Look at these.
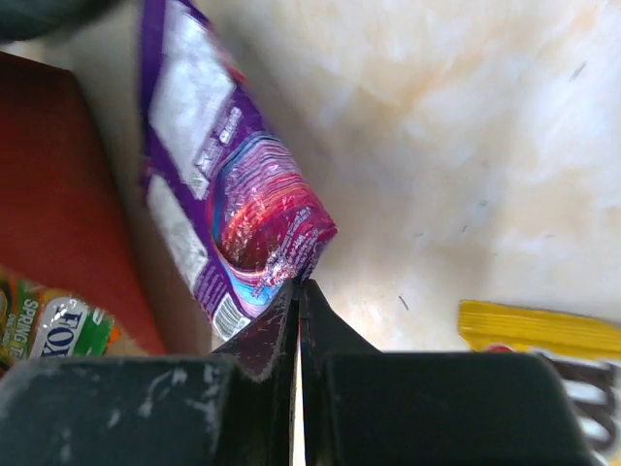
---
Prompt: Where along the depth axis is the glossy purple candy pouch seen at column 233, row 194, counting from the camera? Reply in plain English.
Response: The photo places the glossy purple candy pouch seen at column 233, row 194 at a depth of 16 cm.

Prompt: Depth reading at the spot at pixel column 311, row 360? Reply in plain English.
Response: Measured from the camera, the spot at pixel column 311, row 360 is 7 cm away.

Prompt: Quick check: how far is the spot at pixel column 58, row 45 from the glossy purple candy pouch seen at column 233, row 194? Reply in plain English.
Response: The distance separating the spot at pixel column 58, row 45 and the glossy purple candy pouch seen at column 233, row 194 is roughly 29 cm.

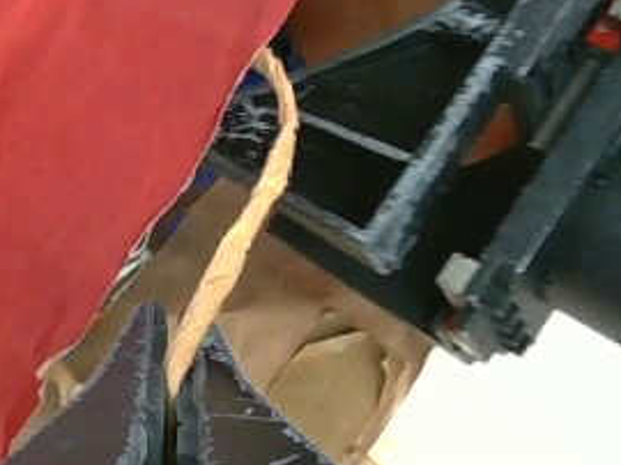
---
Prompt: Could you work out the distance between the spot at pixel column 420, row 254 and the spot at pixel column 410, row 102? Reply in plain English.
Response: In the real scene, the spot at pixel column 420, row 254 and the spot at pixel column 410, row 102 are separated by 4 cm, point to point.

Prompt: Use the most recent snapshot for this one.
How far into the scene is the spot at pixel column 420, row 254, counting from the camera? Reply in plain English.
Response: From the lens, the spot at pixel column 420, row 254 is about 23 cm away.

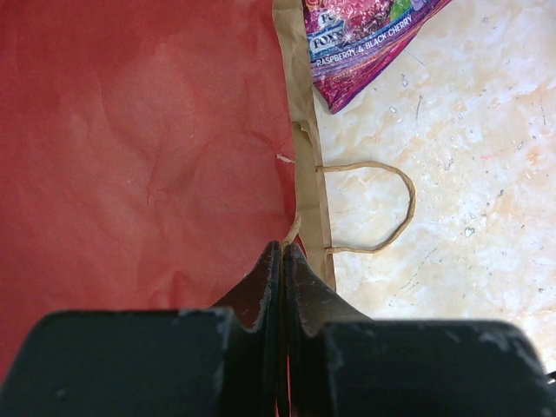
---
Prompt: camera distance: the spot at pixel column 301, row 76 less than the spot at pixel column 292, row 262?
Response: no

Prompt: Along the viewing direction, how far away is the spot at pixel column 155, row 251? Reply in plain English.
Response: In this image, the depth of the spot at pixel column 155, row 251 is roughly 28 cm.

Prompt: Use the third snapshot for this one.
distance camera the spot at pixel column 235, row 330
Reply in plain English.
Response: The spot at pixel column 235, row 330 sits 4 cm from the camera.

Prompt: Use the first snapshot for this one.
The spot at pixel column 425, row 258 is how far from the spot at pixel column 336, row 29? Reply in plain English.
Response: A straight line from the spot at pixel column 336, row 29 to the spot at pixel column 425, row 258 would be 12 cm long.

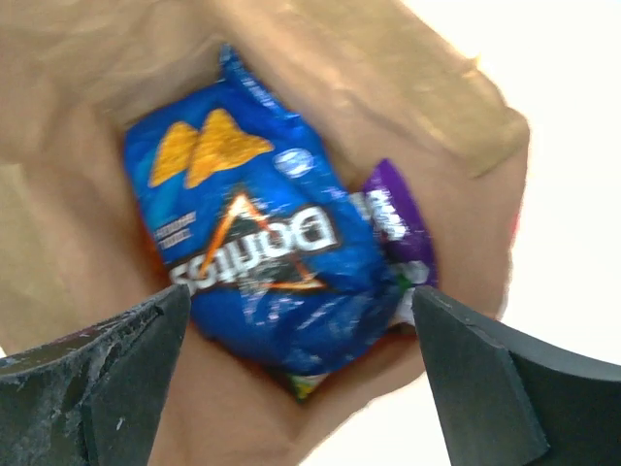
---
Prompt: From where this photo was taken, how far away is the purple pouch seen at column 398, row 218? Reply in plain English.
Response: The camera sees the purple pouch seen at column 398, row 218 at a depth of 29 cm.

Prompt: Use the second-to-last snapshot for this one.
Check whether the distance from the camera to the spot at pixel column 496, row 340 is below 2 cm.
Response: no

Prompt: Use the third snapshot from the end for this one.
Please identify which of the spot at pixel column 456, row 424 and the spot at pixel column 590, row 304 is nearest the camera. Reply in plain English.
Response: Of the spot at pixel column 456, row 424 and the spot at pixel column 590, row 304, the camera is closer to the spot at pixel column 590, row 304.

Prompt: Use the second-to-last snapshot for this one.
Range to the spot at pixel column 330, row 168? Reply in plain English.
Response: From the lens, the spot at pixel column 330, row 168 is about 29 cm away.

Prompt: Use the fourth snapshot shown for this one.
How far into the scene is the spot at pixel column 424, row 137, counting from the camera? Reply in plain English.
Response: Along the camera's viewing axis, the spot at pixel column 424, row 137 is 22 cm out.

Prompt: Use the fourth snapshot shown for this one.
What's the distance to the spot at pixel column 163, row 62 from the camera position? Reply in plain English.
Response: Looking through the camera, the spot at pixel column 163, row 62 is about 30 cm away.

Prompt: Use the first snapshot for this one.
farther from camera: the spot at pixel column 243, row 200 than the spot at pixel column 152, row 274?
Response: no

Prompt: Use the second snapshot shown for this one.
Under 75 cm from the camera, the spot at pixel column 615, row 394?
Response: yes

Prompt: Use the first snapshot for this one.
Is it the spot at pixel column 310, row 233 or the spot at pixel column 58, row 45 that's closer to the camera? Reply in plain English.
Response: Comparing the spot at pixel column 310, row 233 and the spot at pixel column 58, row 45, the smaller distance from the camera belongs to the spot at pixel column 310, row 233.

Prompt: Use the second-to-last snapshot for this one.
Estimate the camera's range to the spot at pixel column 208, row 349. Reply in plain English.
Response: The depth at the spot at pixel column 208, row 349 is 3 cm.

